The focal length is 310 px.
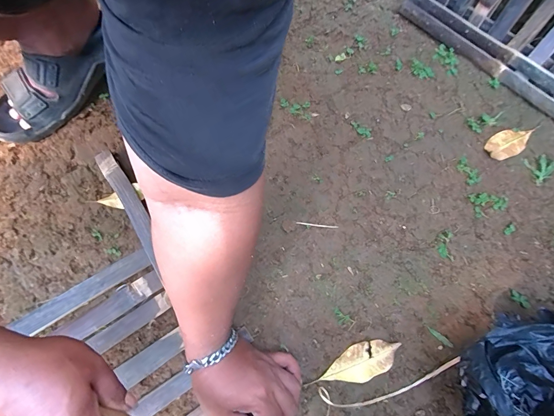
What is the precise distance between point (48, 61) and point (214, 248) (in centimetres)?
47.9

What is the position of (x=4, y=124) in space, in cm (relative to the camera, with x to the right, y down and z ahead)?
(-44.3, -13.7, 52.6)

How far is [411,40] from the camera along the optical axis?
0.678m

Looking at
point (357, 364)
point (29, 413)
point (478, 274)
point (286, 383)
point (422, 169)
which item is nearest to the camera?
point (29, 413)

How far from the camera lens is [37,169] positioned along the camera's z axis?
0.515 metres

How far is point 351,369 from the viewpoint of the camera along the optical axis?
1.337ft

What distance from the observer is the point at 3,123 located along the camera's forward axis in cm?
52.6

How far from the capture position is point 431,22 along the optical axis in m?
0.657

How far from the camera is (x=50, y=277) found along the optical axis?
0.449 metres

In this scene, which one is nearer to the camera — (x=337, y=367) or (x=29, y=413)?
(x=29, y=413)

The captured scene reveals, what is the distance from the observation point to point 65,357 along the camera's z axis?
0.277 meters

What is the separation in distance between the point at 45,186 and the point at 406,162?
23.31 inches

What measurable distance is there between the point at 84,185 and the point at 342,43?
1.864 feet

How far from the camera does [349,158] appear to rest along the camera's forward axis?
0.543m

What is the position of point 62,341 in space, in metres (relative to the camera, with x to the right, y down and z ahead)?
(-0.193, 0.120, 0.290)

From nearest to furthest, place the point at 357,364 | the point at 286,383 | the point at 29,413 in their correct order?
the point at 29,413
the point at 286,383
the point at 357,364

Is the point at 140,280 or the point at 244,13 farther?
the point at 140,280

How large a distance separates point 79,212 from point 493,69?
788mm

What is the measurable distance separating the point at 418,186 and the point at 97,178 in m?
0.528

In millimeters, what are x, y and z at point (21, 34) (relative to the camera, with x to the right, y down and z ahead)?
(-373, -253, 471)

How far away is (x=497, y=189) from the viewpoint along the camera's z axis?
0.528 metres

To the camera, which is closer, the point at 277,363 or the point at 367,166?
the point at 277,363

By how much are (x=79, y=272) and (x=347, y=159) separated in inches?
17.66
